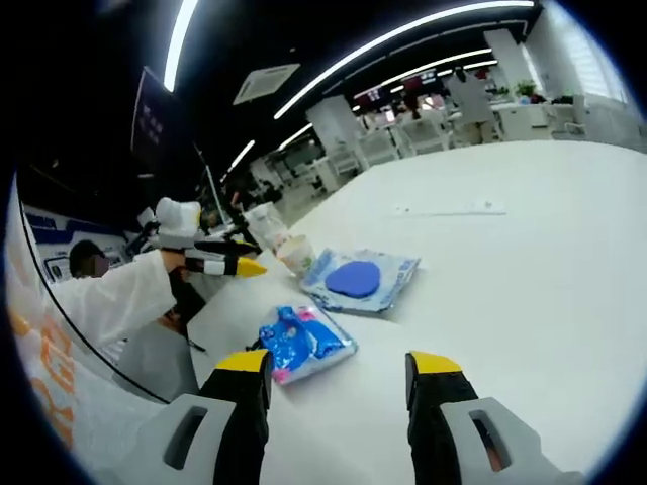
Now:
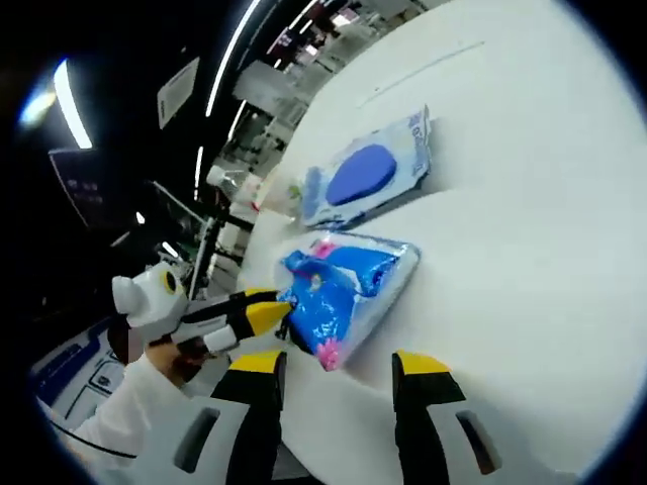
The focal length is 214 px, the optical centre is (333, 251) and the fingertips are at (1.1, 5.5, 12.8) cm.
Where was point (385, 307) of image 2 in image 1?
[323, 367]
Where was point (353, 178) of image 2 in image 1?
[348, 279]
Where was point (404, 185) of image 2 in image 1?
[373, 306]
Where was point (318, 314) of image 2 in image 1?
[284, 352]
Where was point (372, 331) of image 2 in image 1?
[309, 375]
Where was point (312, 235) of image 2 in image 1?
[303, 299]
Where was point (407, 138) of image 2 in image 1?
[394, 275]
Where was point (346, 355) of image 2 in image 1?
[289, 380]
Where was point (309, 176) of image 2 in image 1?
[323, 255]
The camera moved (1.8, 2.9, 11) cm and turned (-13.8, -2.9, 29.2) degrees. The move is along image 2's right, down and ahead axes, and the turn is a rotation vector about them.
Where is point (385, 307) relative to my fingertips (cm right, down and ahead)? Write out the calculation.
Same point in image 1: (323, 367)
Lens distortion: too large to triangulate
Depth by eye: about 14.5 cm
Right of the camera: about 3.7 cm
Down from the camera: about 4.0 cm
From the fingertips = (right, down, depth) - fingertips = (3.7, 4.0, 14.5) - (1.1, 5.5, 12.8) = (2.6, -1.5, 1.7) cm
Would the fingertips close on that exact spot? no
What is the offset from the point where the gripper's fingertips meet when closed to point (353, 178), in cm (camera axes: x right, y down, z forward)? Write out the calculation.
Same point in image 1: (348, 279)
Lens distortion: too large to triangulate
Depth by eye: about 24.4 cm
Right of the camera: about 2.3 cm
Down from the camera: about -8.7 cm
From the fingertips = (right, down, depth) - fingertips = (2.3, -8.7, 24.4) - (1.1, 5.5, 12.8) = (1.2, -14.2, 11.6) cm
Would the fingertips close on that exact spot? no
